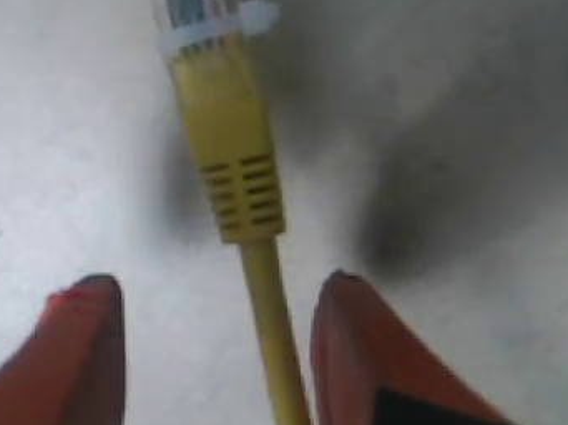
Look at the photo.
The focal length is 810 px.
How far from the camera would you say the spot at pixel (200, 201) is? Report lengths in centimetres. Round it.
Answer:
13 cm.
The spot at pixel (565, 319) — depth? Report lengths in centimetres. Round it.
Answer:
14 cm.
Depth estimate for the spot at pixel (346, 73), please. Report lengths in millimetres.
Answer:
117 mm.
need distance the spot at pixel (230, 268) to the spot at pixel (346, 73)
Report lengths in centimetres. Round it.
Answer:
4 cm.
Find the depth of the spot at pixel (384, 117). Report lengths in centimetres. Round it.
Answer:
12 cm.
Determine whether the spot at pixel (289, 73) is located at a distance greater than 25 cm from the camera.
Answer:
No.
